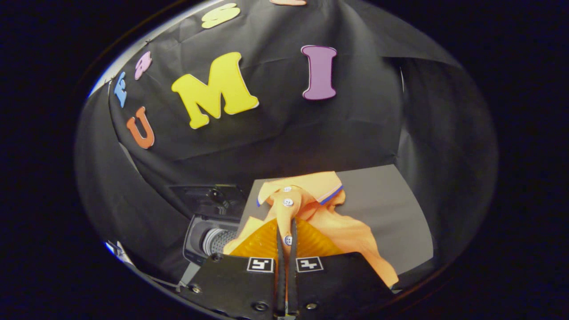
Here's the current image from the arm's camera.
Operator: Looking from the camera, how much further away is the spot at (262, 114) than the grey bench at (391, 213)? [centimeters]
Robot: 38.9 centimetres.
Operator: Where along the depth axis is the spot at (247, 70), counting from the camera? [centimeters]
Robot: 43.2 centimetres.
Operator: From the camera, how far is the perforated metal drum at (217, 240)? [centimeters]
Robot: 51.4 centimetres.
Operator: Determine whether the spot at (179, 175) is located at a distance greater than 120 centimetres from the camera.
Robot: No.
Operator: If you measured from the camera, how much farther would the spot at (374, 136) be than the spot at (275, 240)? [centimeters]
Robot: 44.6 centimetres.
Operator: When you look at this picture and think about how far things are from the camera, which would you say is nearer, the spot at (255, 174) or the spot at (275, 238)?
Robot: The spot at (275, 238).
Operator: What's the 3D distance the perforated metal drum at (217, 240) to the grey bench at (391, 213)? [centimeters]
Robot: 69.2 centimetres.
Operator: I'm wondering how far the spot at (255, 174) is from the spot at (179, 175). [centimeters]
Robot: 57.1 centimetres.
